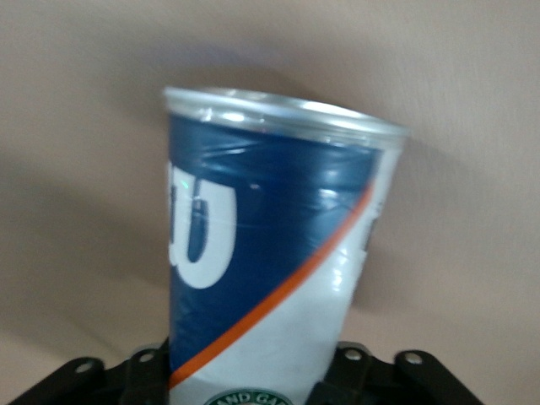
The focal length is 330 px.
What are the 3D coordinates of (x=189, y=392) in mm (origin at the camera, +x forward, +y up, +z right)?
(101, -59, -26)

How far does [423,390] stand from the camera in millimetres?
92

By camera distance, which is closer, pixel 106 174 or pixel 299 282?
pixel 299 282

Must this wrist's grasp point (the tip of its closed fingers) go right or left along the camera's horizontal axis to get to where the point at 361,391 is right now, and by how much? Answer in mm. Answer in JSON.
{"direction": "right", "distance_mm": 39}

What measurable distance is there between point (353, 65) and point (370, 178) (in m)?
0.05

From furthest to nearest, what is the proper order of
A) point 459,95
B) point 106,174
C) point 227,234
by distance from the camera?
point 106,174, point 459,95, point 227,234

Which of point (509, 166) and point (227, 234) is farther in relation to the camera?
point (509, 166)

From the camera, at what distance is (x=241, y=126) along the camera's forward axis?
0.318 feet

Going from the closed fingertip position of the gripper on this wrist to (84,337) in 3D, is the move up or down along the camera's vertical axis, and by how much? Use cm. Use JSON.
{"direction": "down", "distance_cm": 2.3}

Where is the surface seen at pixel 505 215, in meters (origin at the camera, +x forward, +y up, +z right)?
(0.140, -0.005, 0.102)

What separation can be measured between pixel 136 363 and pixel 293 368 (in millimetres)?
52

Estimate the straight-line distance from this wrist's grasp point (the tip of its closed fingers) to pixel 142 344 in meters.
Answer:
0.08

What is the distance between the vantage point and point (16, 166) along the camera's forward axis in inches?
6.46

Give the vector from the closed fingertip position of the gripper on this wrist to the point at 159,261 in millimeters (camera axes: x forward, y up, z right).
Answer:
(9, 29, -49)

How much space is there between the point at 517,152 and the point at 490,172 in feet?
0.04

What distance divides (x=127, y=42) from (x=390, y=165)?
4.65 inches

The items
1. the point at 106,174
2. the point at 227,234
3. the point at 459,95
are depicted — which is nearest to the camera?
the point at 227,234

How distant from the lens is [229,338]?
3.87 inches

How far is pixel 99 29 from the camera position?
0.446 ft

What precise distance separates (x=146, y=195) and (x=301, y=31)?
102 mm

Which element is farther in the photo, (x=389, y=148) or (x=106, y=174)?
(x=106, y=174)

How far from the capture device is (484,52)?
121 mm

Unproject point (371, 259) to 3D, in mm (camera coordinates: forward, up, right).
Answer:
(156, -27, 48)

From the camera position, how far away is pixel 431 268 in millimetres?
154

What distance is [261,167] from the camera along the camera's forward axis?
0.10 meters

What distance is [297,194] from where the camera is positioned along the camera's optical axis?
0.322 ft

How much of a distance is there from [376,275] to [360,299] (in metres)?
0.02
